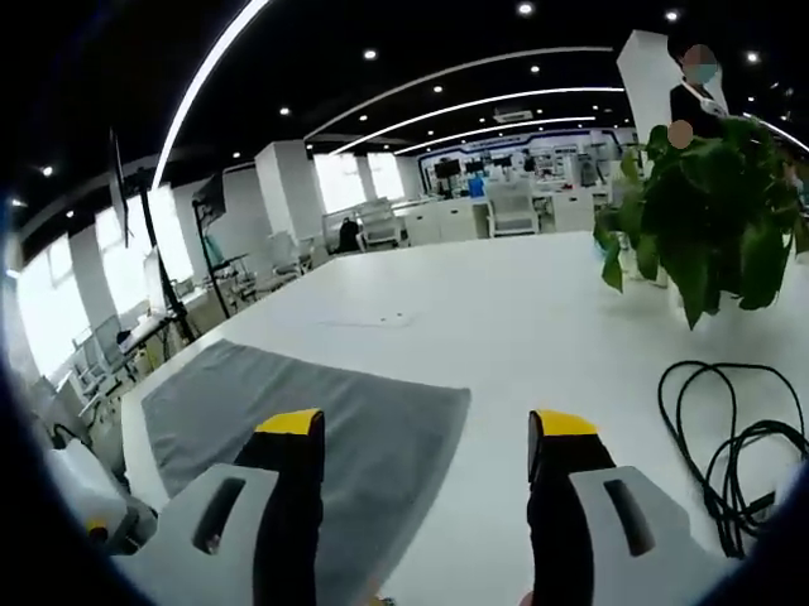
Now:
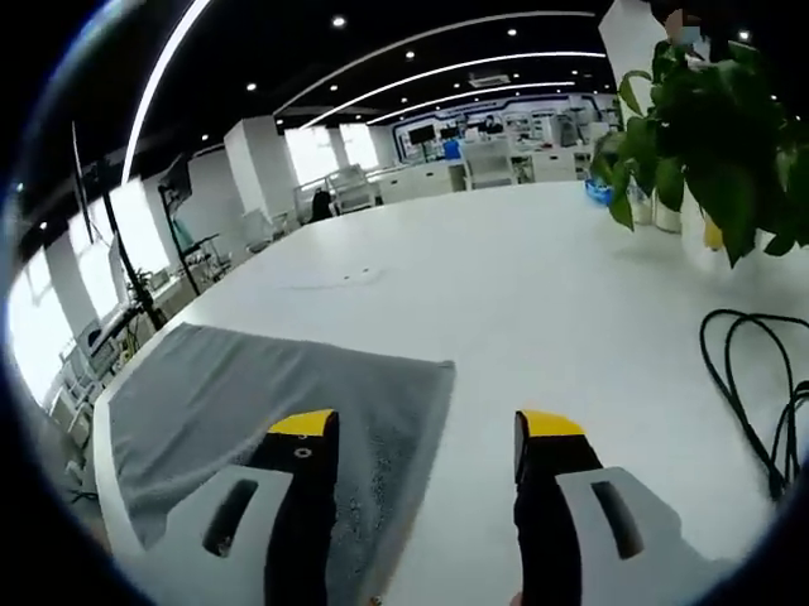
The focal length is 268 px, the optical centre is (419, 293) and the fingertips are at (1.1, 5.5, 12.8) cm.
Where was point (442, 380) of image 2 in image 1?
[459, 404]
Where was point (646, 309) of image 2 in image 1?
[621, 360]
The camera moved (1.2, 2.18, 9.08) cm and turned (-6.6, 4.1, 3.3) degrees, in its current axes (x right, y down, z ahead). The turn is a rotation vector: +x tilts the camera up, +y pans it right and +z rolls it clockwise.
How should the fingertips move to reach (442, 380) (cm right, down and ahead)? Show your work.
Same point in image 1: (459, 404)
Lens distortion: too large to triangulate
Depth ~ 19.8 cm
Right of the camera ~ 1.8 cm
Down from the camera ~ 6.7 cm
Offset = (right, down, depth) - fingertips = (1.8, 6.7, 19.8) - (1.1, 5.5, 12.8) = (0.7, 1.2, 7.0) cm
Between the fingers? no
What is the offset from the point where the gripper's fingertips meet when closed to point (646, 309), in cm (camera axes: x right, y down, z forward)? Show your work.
Same point in image 1: (621, 360)
Lens distortion: too large to triangulate
Depth ~ 18.8 cm
Right of the camera ~ 21.9 cm
Down from the camera ~ 1.6 cm
Offset = (right, down, depth) - fingertips = (21.9, 1.6, 18.8) - (1.1, 5.5, 12.8) = (20.8, -3.9, 6.0) cm
Between the fingers? no
